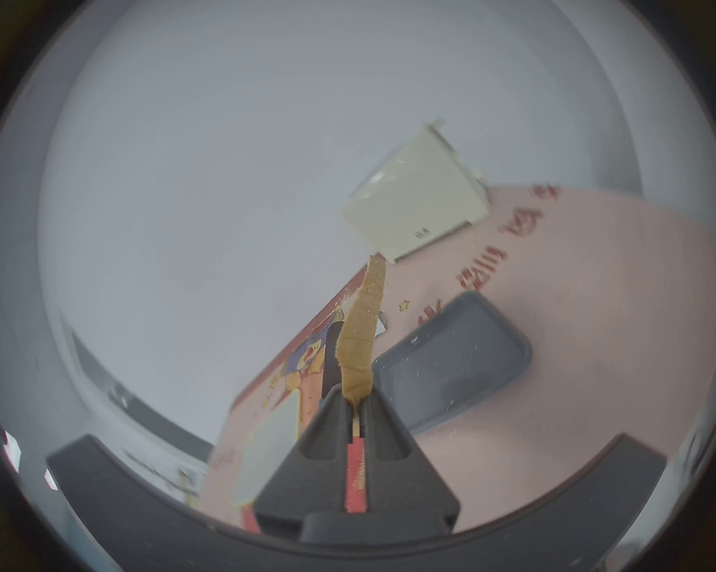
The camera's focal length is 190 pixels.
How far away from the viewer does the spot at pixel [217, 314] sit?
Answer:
The camera is 22.2 in from the spot at pixel [217, 314].
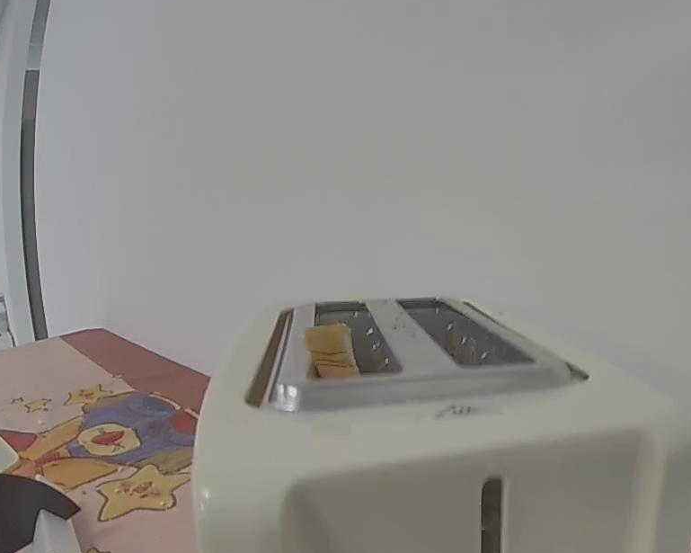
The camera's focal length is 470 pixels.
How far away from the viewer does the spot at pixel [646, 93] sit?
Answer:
The camera is 9.1 in from the spot at pixel [646, 93].
